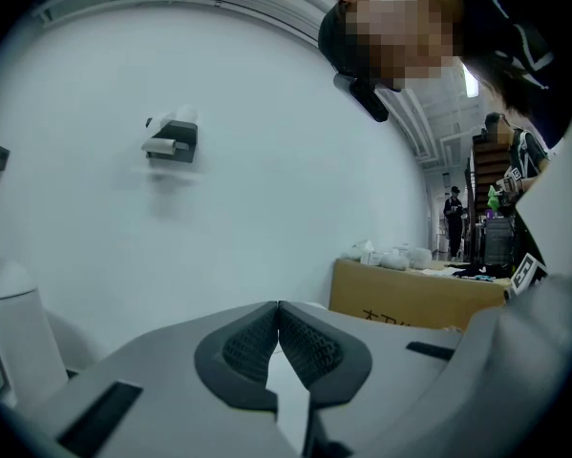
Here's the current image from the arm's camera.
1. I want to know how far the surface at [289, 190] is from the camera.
The depth is 66.3cm.
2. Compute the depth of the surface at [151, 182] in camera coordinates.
The surface at [151, 182] sits about 39.0cm away.
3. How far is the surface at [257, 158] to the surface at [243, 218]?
Somewhere around 27.2cm.
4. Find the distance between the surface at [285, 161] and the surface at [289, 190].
About 14.2cm apart.
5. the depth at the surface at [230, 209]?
53.5cm.
